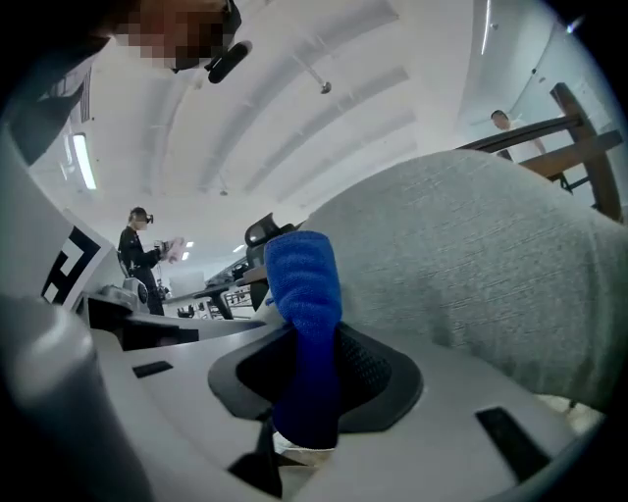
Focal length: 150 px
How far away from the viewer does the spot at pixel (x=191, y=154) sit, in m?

~2.207 m

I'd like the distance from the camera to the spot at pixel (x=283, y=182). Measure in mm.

~4504 mm

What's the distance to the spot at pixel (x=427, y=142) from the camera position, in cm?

~305.8 cm

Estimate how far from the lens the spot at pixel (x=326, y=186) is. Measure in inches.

~204.8 in

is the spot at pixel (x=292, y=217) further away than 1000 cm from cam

no

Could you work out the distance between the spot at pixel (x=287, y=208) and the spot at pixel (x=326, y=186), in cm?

~169.9 cm

